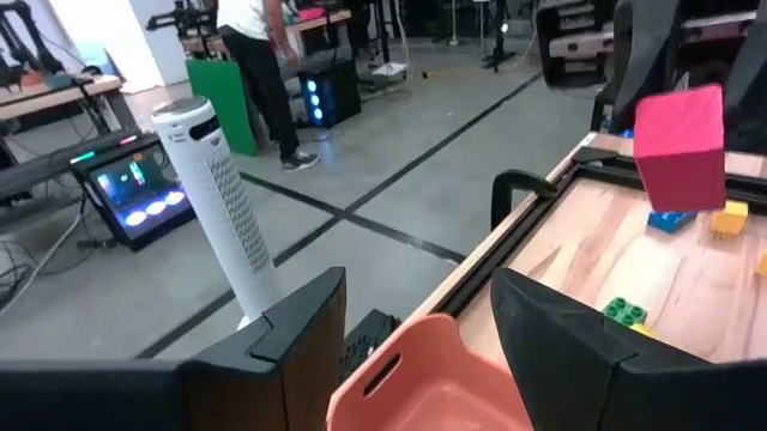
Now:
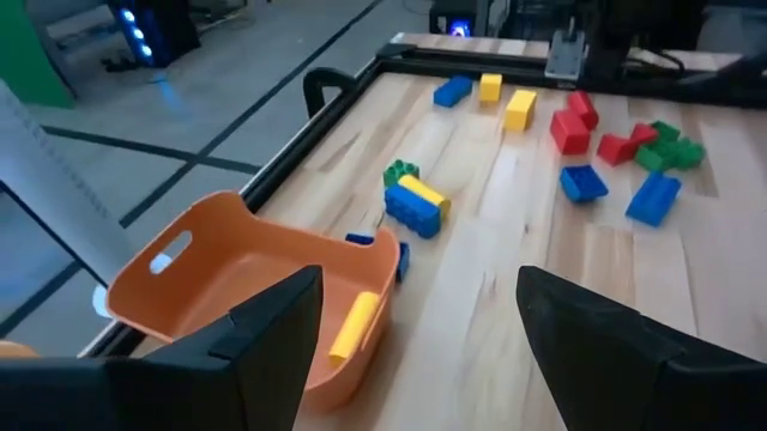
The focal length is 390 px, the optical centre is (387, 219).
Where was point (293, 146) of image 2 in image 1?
[488, 255]
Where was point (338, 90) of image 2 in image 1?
[532, 195]
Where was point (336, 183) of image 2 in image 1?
hidden
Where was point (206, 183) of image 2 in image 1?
[349, 239]
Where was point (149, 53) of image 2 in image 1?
[319, 115]
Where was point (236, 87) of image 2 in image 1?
[387, 153]
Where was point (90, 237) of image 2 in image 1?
[251, 276]
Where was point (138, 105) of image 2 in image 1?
[303, 159]
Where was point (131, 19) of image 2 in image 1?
[312, 88]
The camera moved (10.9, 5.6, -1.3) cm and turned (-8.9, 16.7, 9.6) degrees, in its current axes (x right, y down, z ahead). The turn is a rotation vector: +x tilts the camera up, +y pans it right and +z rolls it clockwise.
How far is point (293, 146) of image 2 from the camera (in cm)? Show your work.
In image 1: (488, 255)
Lens distortion: small
Without the rotation = (488, 255) rotated by (8.9, -16.7, -9.6) degrees = (372, 187)
Disparity in x = 372 - 293 = 79 px
Pixels from centre = 372 - 387 = -15 px
Depth = (focal length * move right - pixels from centre * move ahead) / disparity = (390 * 10.9 - (-15) * (-1.3)) / 79 = (4251 - 19.5) / 79 = 4231.5 / 79 = 53.6 cm
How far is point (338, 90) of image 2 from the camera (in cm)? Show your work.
In image 1: (532, 195)
Lens distortion: small
Without the rotation = (532, 195) rotated by (8.9, -16.7, -9.6) degrees = (404, 122)
Disparity in x = 404 - 338 = 66 px
Pixels from centre = 404 - 387 = 17 px
Depth = (focal length * move right - pixels from centre * move ahead) / disparity = (390 * 10.9 - 17 * (-1.3)) / 66 = (4251 - (-22.1)) / 66 = 4273.1 / 66 = 64.7 cm
